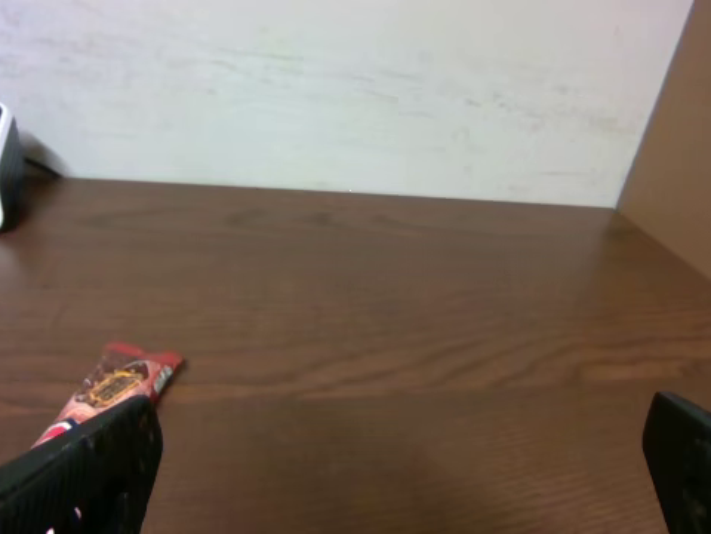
Between the spot at [536, 479] and the spot at [536, 156], the object deeper in the scene is the spot at [536, 156].
Going straight from the spot at [280, 481] to the spot at [188, 475] covers 0.048 meters.
The segment joining the spot at [536, 479] and the spot at [536, 156] has a length of 0.456 meters.
